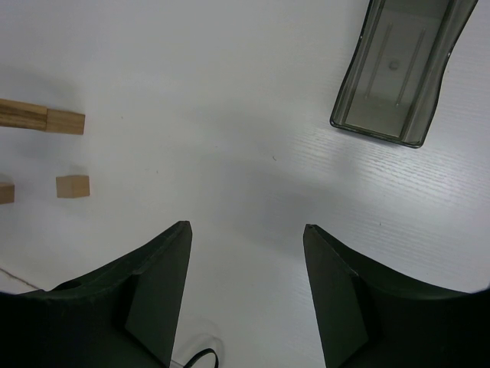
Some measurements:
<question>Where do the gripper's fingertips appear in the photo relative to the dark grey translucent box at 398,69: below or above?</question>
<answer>Below.</answer>
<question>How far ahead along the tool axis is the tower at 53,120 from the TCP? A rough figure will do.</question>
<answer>Roughly 24 cm.</answer>
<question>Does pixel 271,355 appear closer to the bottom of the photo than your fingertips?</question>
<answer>Yes.</answer>
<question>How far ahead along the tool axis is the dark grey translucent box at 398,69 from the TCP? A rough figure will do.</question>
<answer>Roughly 21 cm.</answer>
